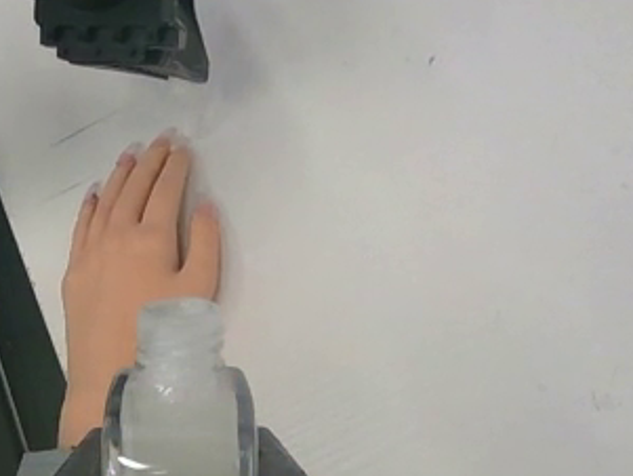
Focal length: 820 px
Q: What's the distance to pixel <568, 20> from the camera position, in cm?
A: around 51.9 cm
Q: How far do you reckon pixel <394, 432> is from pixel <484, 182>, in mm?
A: around 150 mm
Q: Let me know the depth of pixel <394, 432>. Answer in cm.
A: around 39.2 cm
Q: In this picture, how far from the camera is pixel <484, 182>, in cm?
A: around 46.5 cm
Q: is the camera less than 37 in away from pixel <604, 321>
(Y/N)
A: Y
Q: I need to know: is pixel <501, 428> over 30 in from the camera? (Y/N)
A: N
